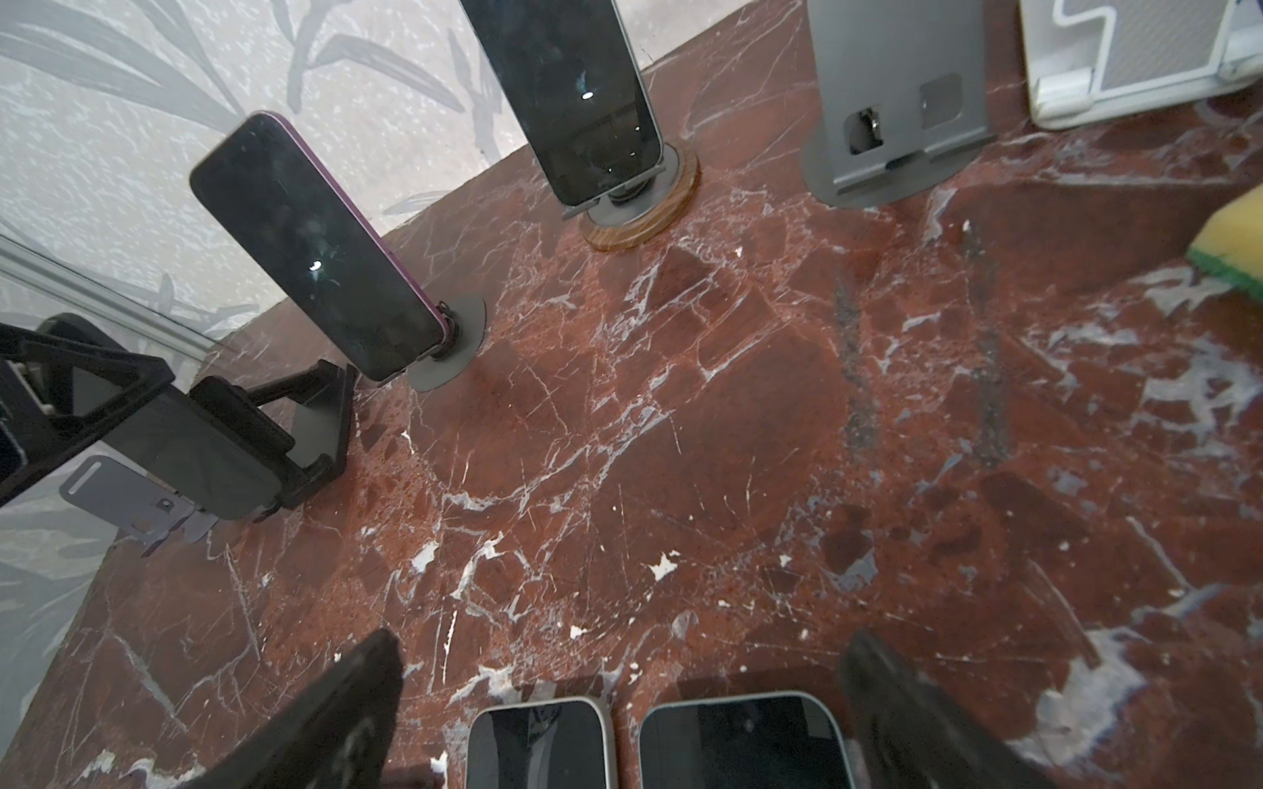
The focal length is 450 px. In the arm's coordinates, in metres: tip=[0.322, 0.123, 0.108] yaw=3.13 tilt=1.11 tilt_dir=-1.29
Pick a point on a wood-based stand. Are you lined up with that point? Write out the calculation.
Wood-based stand: pixel (642, 212)
Where the gripper would land, going straight down: (742, 670)
Error right in the picture ≈ -0.023 m
Error up in the picture ≈ 0.249 m
Picture right, in the arm's axes = (cos(yaw), sin(yaw)) = (cos(3.13), sin(3.13)) = (-1.000, 0.012)
Picture up, in the arm's axes = (-sin(yaw), cos(yaw)) = (-0.012, -1.000)
Move = error right * picture right + error up * picture up = -0.023 * (-1.000, 0.012) + 0.249 * (-0.012, -1.000) = (0.020, -0.249) m
Goal = tip + move = (0.322, 0.123) + (0.020, -0.249) = (0.342, -0.126) m
Distance to move = sqrt(0.020^2 + (-0.249)^2) = 0.250 m
Lined up (within 0.02 m)? 0.250 >= 0.02, so no
